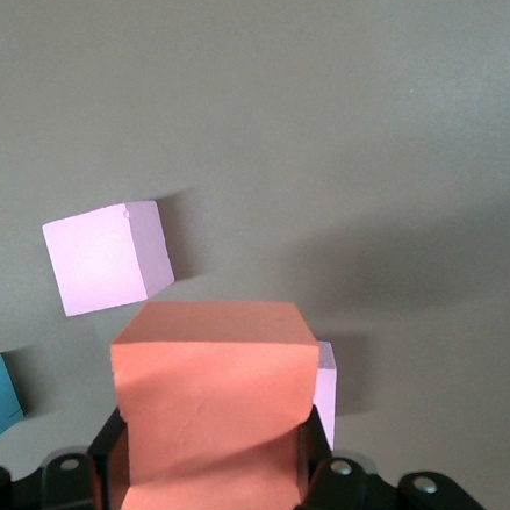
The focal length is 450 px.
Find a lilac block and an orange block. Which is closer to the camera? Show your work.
Lilac block: pixel (108, 251), depth ~ 28.9 cm
Orange block: pixel (216, 376), depth ~ 13.4 cm
Depths: 13.4 < 28.9
Closer to the camera: orange block
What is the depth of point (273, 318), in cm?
16.3
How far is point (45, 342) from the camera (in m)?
0.371
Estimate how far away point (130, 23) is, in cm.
32.4
